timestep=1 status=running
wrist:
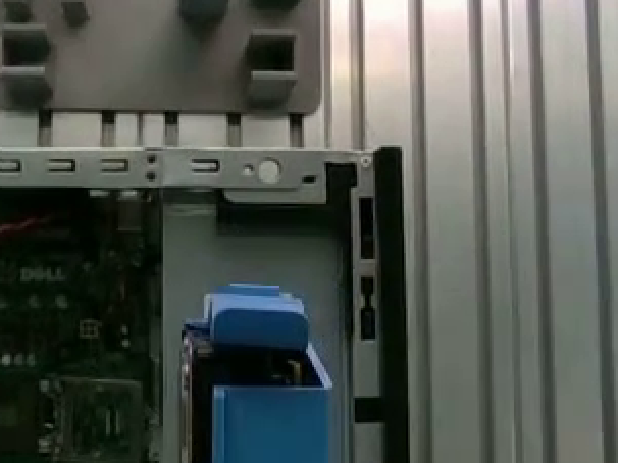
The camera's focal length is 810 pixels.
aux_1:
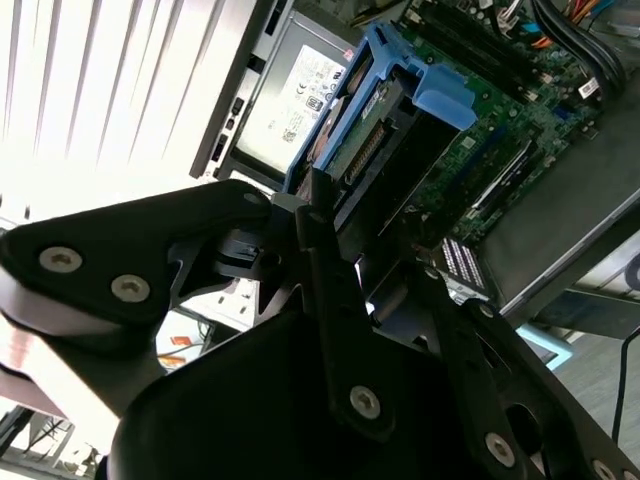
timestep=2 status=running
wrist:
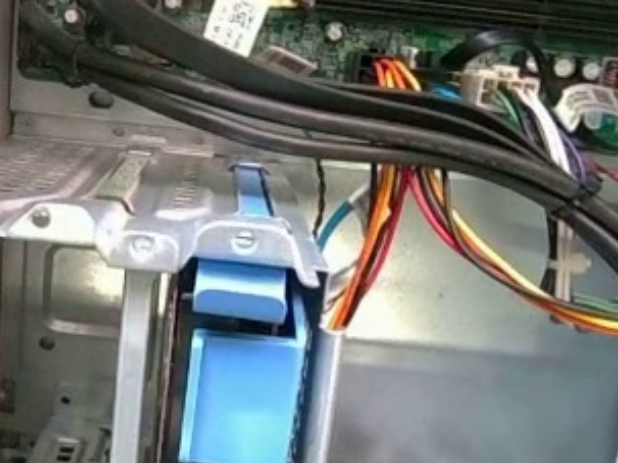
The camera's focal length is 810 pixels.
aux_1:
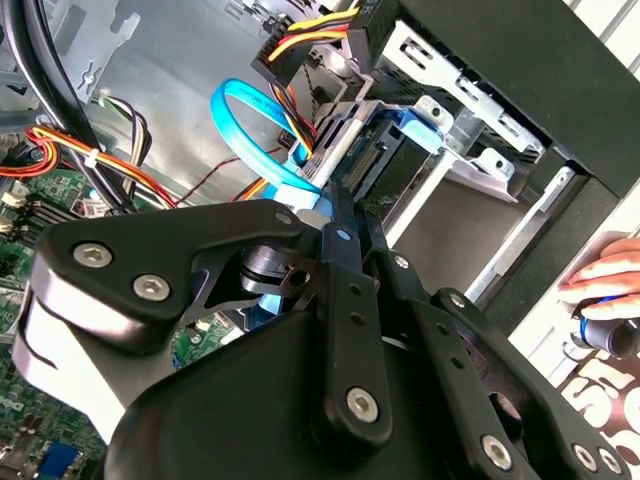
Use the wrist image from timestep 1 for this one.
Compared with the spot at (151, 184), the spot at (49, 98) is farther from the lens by 0.156m.
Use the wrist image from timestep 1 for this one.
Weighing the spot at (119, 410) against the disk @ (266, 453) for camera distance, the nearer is the disk @ (266, 453).
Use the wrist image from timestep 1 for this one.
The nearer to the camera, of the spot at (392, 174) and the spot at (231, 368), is the spot at (231, 368).
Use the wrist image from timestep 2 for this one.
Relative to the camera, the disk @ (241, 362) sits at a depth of 0.149m.
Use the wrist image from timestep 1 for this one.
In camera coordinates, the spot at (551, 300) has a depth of 0.537m.
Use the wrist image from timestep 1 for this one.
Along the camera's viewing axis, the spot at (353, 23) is 0.535m out.
